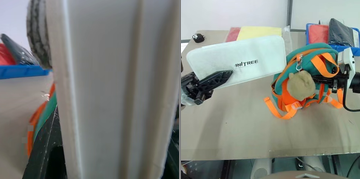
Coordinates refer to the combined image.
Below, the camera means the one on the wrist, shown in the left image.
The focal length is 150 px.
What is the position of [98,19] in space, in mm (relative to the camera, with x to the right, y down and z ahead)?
(3, -24, 52)

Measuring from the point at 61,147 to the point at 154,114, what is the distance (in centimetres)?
4.1

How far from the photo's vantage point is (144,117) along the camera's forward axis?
2.42 inches

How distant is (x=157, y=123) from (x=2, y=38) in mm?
725

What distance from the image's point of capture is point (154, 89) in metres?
0.059

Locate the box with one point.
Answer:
(118,89)

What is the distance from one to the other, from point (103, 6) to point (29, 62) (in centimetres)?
61.4

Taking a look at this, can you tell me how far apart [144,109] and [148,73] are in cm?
1.5

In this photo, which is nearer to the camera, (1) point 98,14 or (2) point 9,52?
(1) point 98,14

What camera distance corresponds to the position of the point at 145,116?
0.201ft

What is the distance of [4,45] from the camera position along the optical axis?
61.2 cm

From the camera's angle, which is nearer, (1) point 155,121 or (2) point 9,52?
(1) point 155,121

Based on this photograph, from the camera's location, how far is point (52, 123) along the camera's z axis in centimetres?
6.8

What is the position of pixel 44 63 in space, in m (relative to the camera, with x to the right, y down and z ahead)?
(-0.018, -0.011, 0.060)

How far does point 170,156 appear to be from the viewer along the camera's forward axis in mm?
65

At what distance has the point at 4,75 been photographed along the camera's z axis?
51.2 centimetres

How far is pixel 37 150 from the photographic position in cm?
6.0
